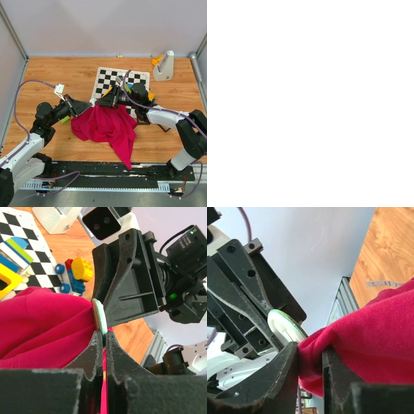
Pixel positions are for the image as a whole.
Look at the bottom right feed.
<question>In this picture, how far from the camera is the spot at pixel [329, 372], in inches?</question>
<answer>The depth is 3.7in.</answer>
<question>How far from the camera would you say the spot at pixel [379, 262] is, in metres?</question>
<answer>Close to 0.527m.</answer>
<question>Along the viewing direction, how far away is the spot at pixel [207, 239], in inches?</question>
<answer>Approximately 9.6in.</answer>
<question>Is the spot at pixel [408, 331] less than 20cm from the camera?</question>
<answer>Yes.</answer>
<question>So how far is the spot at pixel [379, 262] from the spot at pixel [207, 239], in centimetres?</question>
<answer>My estimate is 37.9cm.</answer>
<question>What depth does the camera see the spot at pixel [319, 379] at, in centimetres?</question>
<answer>The camera is 12.7cm from the spot at pixel [319, 379].</answer>
